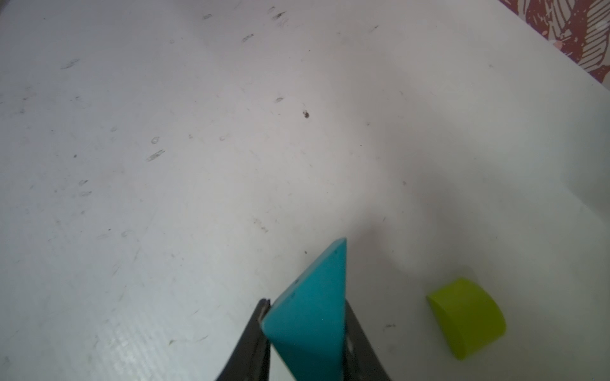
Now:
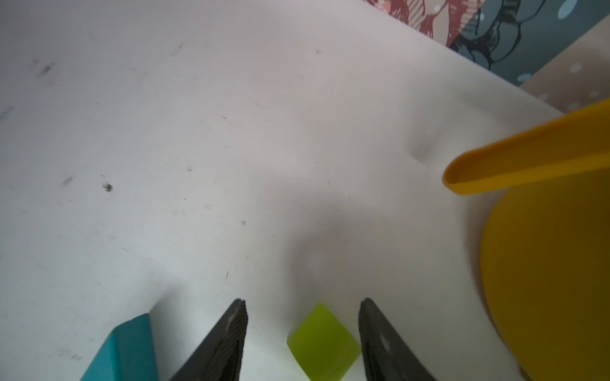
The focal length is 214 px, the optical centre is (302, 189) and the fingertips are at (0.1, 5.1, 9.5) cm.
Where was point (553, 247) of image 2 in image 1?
out of view
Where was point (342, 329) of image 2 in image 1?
[493, 304]
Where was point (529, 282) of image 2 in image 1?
out of view
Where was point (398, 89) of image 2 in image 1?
[564, 122]
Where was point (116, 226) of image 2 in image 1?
[307, 145]
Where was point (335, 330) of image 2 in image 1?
[486, 304]
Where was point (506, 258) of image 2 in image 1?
out of view
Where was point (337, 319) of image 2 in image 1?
[487, 294]
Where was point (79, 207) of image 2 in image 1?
[283, 121]
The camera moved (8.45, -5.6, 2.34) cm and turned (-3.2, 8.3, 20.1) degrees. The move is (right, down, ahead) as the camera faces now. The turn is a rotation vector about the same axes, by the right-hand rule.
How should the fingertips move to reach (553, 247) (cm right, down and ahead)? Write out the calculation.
Same point in image 1: out of view, so can't triangulate
Depth ≈ 10.9 cm
Right of the camera ≈ 12.8 cm
Down from the camera ≈ 2.8 cm
From the fingertips = (right, down, depth) - fingertips = (12.8, 2.8, 10.9) - (0.1, 5.1, 9.5) = (12.7, -2.3, 1.4) cm
If I closed now, would that point be between the fingertips? no
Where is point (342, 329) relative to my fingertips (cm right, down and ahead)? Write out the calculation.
Same point in image 1: (493, 304)
Lens distortion: small
Without the rotation = (493, 304) rotated by (3.2, -8.3, -20.1) degrees = (462, 220)
Parallax in x = 462 - 342 = 120 px
Pixels from centre = 462 - 302 = 160 px
Depth = (focal length · move right - pixels from centre · move ahead) / parallax = (214 · 8.45 - 160 · 2.34) / 120 = (1808.3 - 374.4) / 120 = 1433.9 / 120 = 11.9 cm
Right of the camera ≈ 2.2 cm
Down from the camera ≈ 7.3 cm
From the fingertips = (right, down, depth) - fingertips = (2.2, 7.3, 11.9) - (0.1, 5.1, 9.5) = (2.1, 2.2, 2.4) cm
If I closed now, would that point be between the fingertips? no
